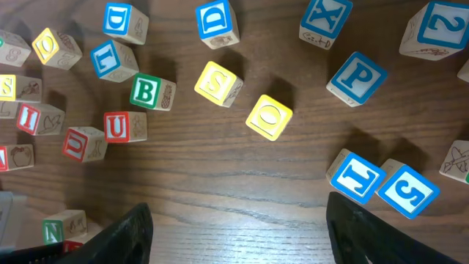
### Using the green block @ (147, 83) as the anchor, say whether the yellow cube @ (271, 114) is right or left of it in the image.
Right

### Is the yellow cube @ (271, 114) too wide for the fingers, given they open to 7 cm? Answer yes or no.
No

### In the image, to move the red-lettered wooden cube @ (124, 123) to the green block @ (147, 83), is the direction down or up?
Up

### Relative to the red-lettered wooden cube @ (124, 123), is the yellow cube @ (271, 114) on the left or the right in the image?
Right

